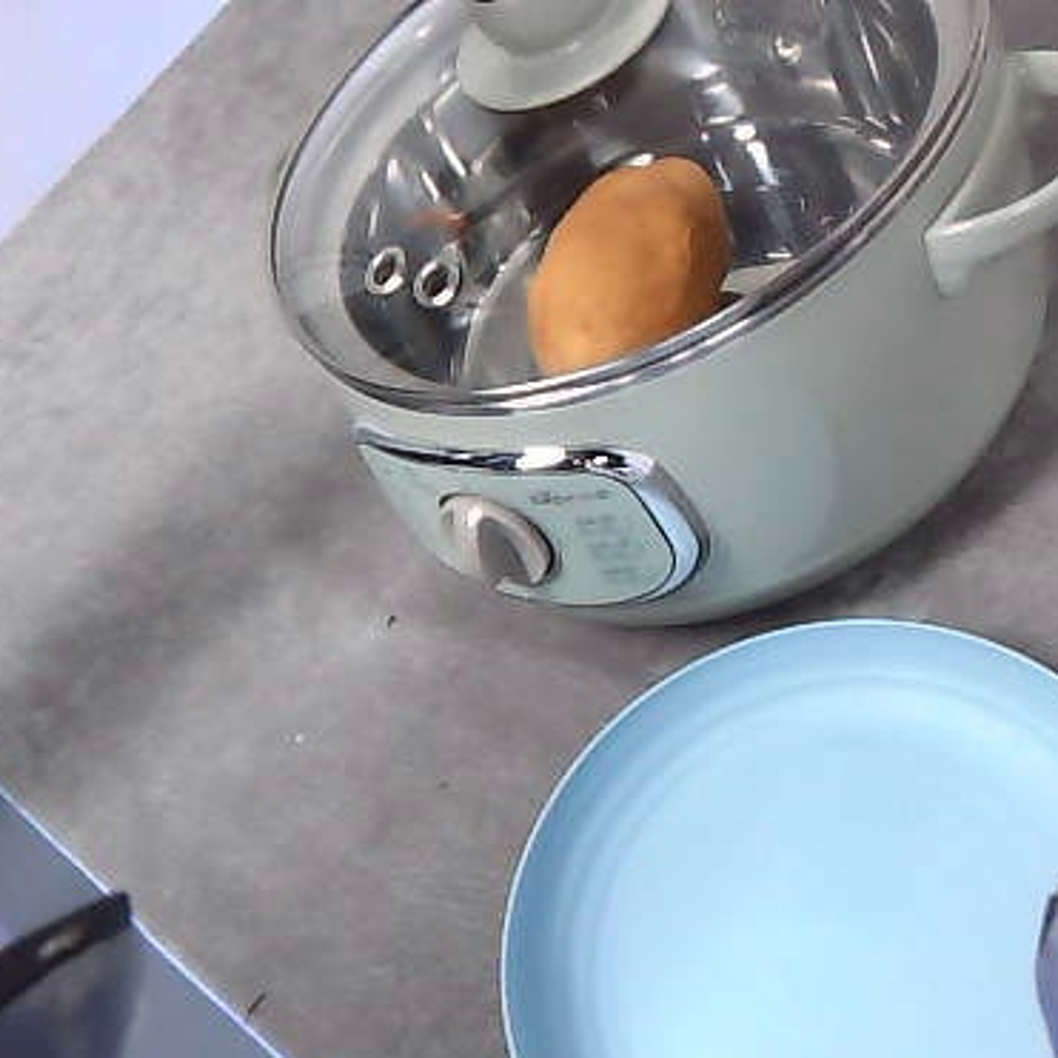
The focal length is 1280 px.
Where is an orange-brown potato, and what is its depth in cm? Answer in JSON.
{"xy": [640, 255], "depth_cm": 42.6}
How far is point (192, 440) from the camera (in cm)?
64.5
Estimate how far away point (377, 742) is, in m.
0.500
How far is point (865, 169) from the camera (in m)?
0.467
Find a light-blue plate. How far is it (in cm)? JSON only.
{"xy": [779, 1048], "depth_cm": 37.5}
